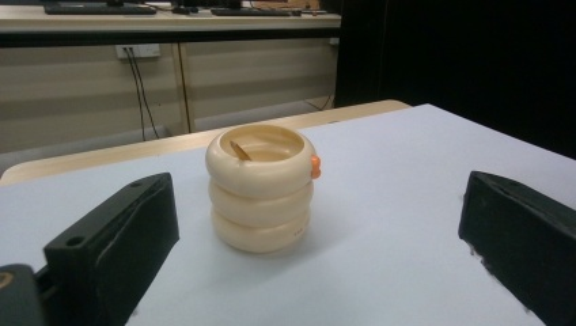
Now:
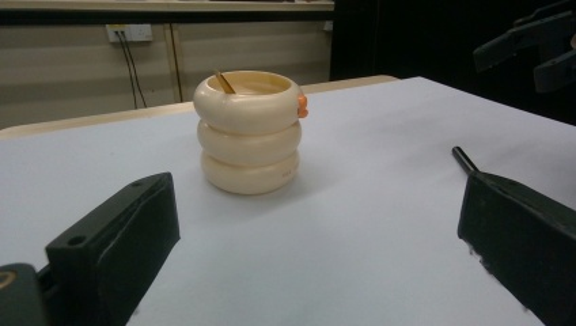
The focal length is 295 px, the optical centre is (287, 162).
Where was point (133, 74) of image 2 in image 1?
[140, 88]
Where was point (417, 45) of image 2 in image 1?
[424, 63]
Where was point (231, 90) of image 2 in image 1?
[246, 156]
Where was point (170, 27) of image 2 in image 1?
[178, 44]
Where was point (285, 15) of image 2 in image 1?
[292, 33]
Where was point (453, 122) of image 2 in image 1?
[463, 160]
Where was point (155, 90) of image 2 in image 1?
[161, 104]
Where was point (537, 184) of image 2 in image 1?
hidden
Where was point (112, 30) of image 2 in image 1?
[120, 47]
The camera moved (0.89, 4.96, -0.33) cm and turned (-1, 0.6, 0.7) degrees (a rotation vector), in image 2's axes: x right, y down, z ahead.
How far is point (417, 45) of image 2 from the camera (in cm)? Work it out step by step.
In image 1: (424, 63)
Lens distortion: small
Without the rotation = (424, 63) rotated by (1, -0.6, -0.7) degrees = (420, 56)
Disparity in y = 56 − 45 = 11 px
Pixels from centre = 56 − 162 = -106 px
Depth = (focal length × move down − pixels from centre × move ahead) / disparity = (295 × 4.96 − (-106) × (-0.33)) / 11 = (1463.2 − 34.98) / 11 = 1428.22 / 11 = 129.8 cm
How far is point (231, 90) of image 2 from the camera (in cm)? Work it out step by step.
In image 1: (246, 156)
Lens distortion: small
Without the rotation = (246, 156) rotated by (1, -0.6, -0.7) degrees = (243, 151)
Disparity in y = 151 − 90 = 61 px
Pixels from centre = 151 − 162 = -11 px
Depth = (focal length × move down − pixels from centre × move ahead) / disparity = (295 × 4.96 − (-11) × (-0.33)) / 61 = (1463.2 − 3.63) / 61 = 1459.57 / 61 = 23.9 cm
